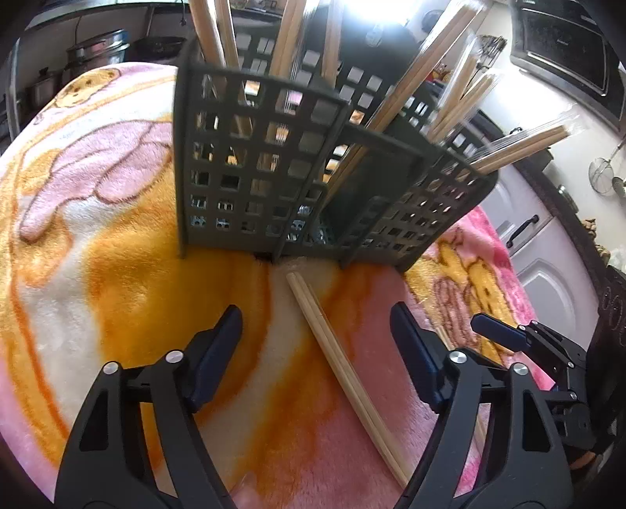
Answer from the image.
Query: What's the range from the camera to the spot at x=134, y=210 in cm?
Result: 13.1 centimeters
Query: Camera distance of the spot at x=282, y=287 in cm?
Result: 14.5 centimeters
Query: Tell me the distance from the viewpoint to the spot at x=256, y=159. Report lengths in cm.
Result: 9.5 centimeters
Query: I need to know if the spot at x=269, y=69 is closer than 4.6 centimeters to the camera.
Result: no
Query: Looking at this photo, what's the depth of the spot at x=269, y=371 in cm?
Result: 11.2 centimeters
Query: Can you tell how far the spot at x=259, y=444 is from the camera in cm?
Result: 8.6 centimeters
